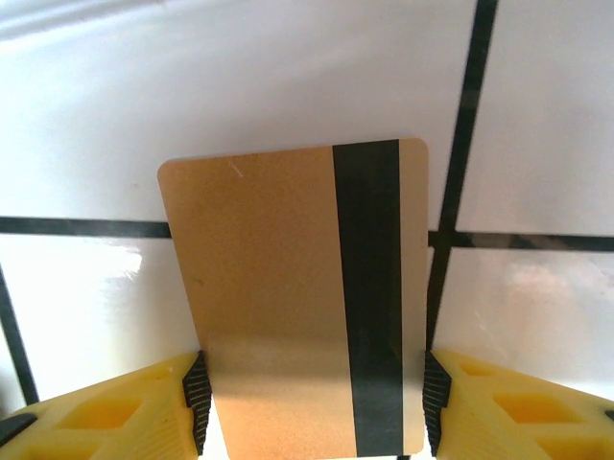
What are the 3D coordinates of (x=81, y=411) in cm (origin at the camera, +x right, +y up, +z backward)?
(-4.1, -3.2, -6.7)

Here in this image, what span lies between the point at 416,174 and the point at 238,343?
5.4 centimetres

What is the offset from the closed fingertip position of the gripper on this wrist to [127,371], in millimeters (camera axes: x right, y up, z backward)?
(-47, 0, -2)

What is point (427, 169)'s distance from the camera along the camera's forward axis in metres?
0.075

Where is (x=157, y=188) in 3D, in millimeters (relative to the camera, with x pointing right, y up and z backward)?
(-30, 9, -77)

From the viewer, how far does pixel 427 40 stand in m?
0.068

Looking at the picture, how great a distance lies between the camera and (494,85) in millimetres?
71

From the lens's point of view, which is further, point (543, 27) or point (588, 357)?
point (588, 357)

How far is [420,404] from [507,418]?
0.119 ft

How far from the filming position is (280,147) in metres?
0.074

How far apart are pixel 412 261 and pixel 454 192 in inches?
0.66

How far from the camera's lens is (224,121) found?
0.238 ft

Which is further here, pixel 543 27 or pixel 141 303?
pixel 141 303

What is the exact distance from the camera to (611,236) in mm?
82

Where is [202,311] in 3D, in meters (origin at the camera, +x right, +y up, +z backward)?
(-0.023, -0.017, -0.085)

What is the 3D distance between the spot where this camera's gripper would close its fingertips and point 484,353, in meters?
0.042

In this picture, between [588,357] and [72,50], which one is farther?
[588,357]

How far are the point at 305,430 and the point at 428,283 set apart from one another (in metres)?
0.049

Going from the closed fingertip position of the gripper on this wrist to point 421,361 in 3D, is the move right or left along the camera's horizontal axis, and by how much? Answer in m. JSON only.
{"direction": "right", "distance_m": 0.025}

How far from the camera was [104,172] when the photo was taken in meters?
0.076

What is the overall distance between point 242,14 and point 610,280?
0.319 feet

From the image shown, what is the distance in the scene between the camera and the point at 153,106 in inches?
2.81

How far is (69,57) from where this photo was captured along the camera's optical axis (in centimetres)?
6.8
